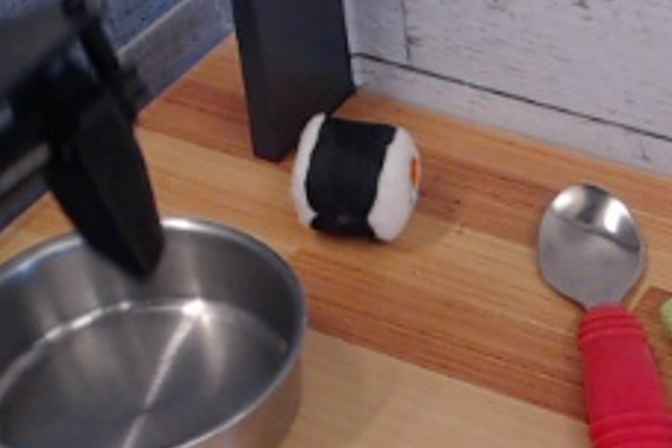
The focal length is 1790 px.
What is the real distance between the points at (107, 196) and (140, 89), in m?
0.027
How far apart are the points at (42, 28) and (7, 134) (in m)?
0.026
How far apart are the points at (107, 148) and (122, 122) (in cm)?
0.7
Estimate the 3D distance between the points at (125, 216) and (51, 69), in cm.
3.8
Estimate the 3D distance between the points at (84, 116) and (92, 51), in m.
0.018
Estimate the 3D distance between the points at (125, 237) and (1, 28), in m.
0.055
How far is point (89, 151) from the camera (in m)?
0.409
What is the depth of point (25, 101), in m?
0.415
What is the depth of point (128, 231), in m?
0.428
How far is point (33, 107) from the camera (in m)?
0.414
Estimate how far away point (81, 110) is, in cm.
40.4
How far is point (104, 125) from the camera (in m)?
0.408
